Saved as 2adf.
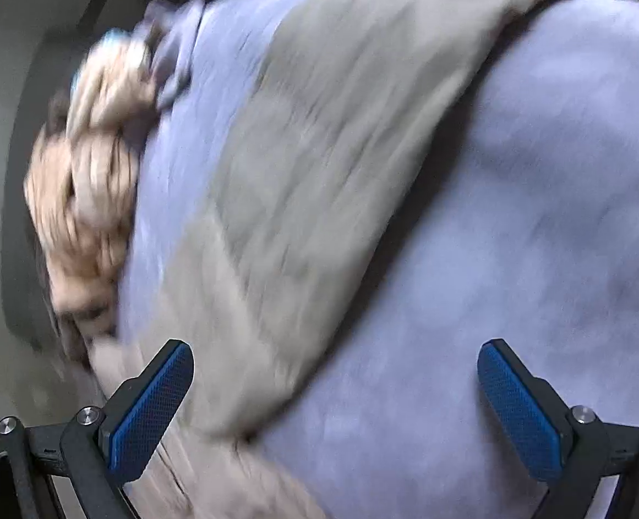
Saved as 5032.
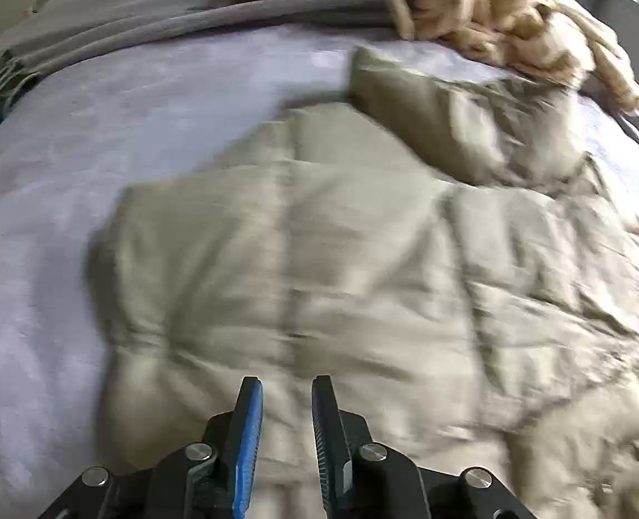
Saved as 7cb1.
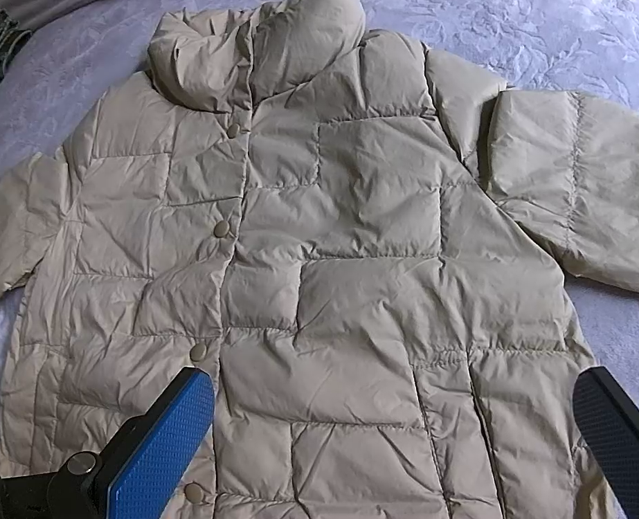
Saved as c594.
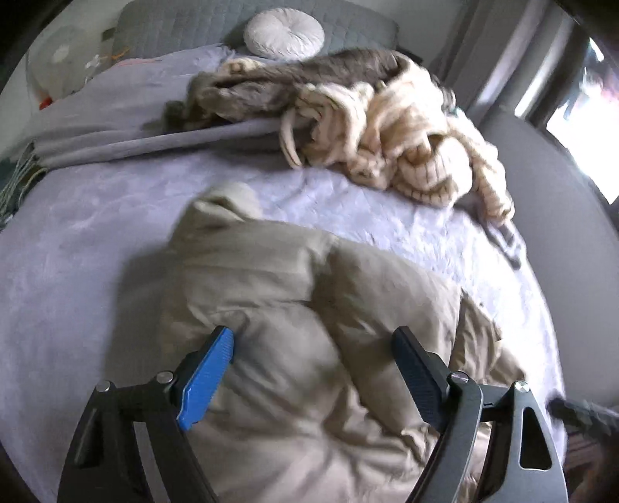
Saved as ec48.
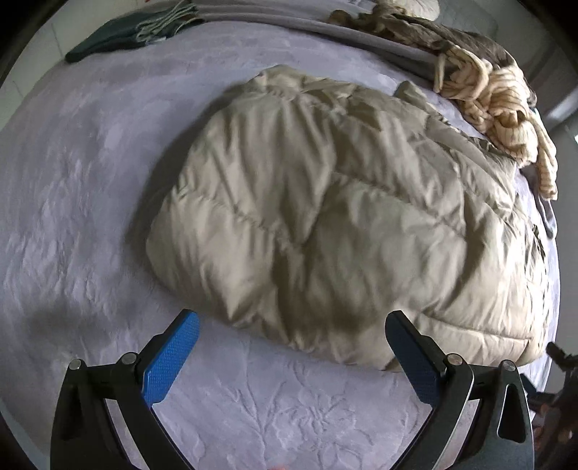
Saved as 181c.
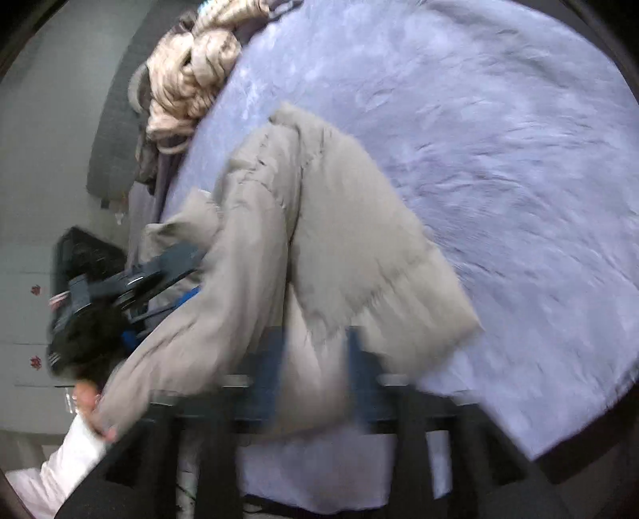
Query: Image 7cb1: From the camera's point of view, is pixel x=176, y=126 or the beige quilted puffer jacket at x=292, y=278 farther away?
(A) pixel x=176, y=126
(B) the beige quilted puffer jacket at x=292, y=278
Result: (A) pixel x=176, y=126
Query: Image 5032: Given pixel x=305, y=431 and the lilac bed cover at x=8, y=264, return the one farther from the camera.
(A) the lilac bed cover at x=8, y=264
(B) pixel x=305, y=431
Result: (A) the lilac bed cover at x=8, y=264
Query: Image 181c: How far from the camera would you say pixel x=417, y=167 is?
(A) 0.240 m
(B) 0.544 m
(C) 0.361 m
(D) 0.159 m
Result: (D) 0.159 m
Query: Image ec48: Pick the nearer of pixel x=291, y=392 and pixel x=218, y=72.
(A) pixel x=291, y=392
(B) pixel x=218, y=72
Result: (A) pixel x=291, y=392
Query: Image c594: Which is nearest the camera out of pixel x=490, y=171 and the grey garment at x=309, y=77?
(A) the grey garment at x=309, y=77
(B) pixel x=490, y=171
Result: (A) the grey garment at x=309, y=77
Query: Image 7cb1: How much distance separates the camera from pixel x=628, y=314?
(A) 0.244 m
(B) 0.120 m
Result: (A) 0.244 m
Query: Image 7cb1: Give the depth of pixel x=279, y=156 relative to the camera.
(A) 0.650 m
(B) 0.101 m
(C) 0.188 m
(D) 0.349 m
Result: (D) 0.349 m
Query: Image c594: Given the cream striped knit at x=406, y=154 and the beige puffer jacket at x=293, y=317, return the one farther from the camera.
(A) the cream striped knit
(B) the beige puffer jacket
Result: (A) the cream striped knit
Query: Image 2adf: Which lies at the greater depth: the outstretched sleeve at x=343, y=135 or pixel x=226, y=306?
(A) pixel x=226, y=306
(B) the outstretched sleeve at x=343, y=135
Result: (A) pixel x=226, y=306
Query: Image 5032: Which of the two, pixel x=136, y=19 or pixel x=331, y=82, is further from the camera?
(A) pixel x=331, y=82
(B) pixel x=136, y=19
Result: (B) pixel x=136, y=19
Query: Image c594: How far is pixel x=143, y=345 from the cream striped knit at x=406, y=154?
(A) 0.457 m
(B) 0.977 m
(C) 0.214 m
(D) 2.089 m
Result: (A) 0.457 m
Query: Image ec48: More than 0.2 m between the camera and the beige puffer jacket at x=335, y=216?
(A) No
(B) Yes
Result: (A) No
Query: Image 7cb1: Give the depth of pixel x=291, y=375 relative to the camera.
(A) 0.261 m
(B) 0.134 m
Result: (A) 0.261 m
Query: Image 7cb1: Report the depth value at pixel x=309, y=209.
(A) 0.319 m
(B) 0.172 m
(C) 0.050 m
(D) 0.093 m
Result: (A) 0.319 m
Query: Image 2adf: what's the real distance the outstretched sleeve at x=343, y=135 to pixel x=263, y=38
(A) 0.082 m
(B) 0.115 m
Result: (B) 0.115 m
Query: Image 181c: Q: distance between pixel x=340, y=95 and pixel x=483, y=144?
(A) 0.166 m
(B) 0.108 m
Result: (A) 0.166 m
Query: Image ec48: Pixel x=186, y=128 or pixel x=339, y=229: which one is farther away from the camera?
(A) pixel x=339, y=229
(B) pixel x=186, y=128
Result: (B) pixel x=186, y=128
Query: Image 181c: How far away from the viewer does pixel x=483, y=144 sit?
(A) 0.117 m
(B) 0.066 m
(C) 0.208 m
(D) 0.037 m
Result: (A) 0.117 m
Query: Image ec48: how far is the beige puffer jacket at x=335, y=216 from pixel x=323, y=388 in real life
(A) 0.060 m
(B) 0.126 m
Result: (B) 0.126 m
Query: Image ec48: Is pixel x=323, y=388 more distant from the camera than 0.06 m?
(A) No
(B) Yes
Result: (B) Yes
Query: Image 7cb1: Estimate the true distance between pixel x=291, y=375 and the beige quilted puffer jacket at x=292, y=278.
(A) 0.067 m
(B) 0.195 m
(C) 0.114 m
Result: (A) 0.067 m
